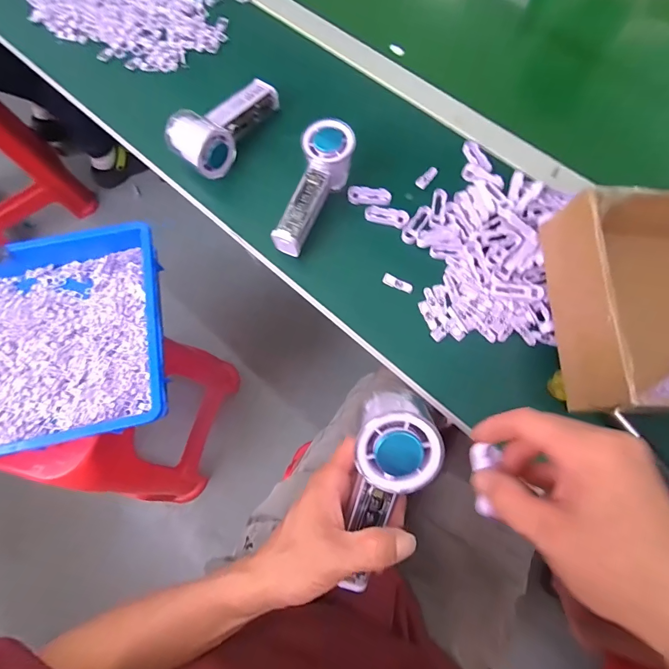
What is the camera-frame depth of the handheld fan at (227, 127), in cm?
47.0
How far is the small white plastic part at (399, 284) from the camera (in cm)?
43.0
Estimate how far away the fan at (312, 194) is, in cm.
43.6
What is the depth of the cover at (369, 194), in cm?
46.0
